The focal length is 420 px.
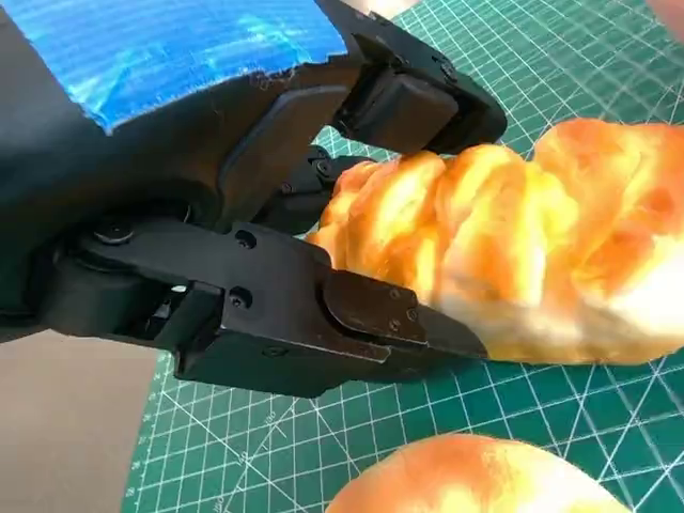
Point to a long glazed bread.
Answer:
[534, 246]

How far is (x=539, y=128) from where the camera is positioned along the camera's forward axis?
0.562 ft

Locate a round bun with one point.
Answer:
(470, 482)

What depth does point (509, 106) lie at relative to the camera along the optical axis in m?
0.188
